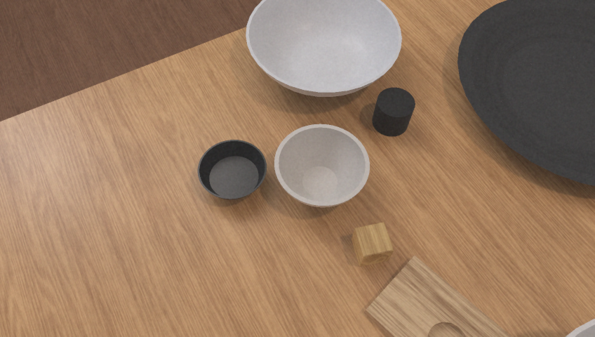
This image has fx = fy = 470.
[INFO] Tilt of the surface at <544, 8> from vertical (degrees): 65 deg
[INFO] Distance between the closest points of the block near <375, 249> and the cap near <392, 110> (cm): 10.5 cm
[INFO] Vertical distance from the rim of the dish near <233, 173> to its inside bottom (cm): 1.6 cm
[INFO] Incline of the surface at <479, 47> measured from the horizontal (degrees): 25 deg
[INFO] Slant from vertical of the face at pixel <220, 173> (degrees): 90 deg
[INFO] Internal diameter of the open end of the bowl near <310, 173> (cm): 7.5 cm
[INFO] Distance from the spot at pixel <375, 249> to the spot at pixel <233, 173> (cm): 14.8 cm
